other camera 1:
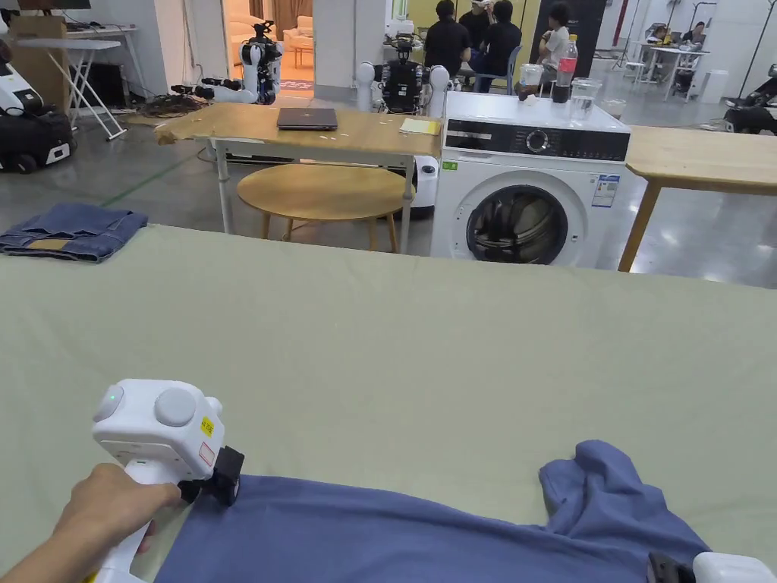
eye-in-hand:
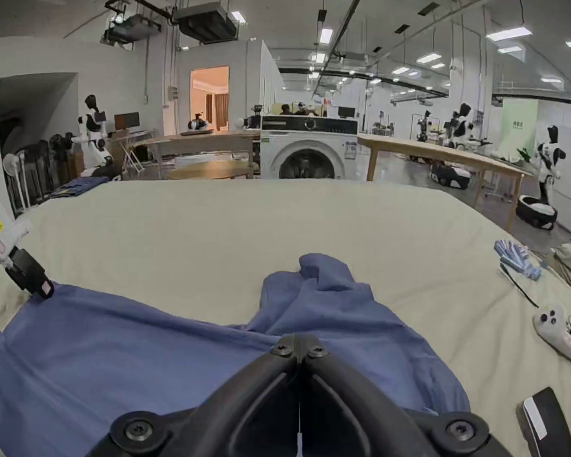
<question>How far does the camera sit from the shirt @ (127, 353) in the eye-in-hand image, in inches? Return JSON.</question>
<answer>{"estimate_in": 8.3}</answer>
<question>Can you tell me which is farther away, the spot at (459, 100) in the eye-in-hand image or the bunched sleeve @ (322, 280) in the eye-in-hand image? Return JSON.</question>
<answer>{"estimate": "spot at (459, 100) in the eye-in-hand image"}</answer>
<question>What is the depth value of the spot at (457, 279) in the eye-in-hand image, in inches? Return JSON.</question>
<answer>{"estimate_in": 13.6}</answer>
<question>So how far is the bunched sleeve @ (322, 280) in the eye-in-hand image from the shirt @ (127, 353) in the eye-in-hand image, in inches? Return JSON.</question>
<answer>{"estimate_in": 11.1}</answer>
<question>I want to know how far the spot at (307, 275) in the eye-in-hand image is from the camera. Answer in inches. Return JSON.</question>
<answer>{"estimate_in": 13.6}</answer>
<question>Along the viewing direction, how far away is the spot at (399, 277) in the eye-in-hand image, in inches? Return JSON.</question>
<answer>{"estimate_in": 14.3}</answer>
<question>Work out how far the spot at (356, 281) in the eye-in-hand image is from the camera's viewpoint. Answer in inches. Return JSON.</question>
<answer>{"estimate_in": 14.0}</answer>
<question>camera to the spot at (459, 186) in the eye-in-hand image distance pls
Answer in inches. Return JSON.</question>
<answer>{"estimate_in": 129.1}</answer>
